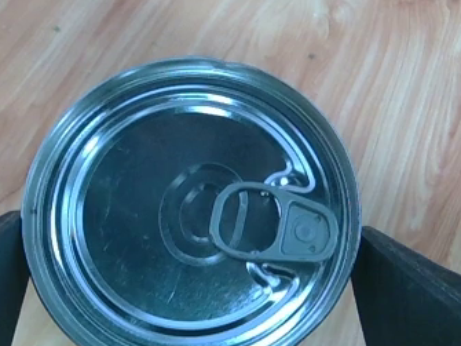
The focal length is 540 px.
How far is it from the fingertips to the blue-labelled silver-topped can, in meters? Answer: 0.020
